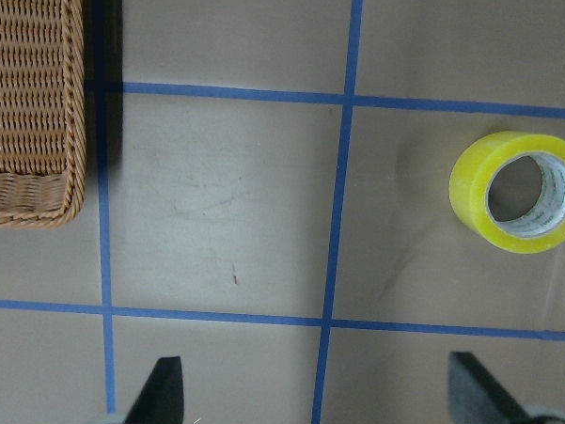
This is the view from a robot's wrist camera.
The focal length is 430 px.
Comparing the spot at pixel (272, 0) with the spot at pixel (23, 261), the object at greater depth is the spot at pixel (23, 261).
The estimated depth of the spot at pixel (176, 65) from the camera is 40.8 centimetres.
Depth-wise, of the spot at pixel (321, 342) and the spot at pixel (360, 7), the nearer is the spot at pixel (360, 7).
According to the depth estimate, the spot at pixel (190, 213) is 44.6 centimetres from the camera.
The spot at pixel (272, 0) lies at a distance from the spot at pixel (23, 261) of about 36.8 centimetres.
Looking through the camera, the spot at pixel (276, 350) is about 48.7 centimetres away.
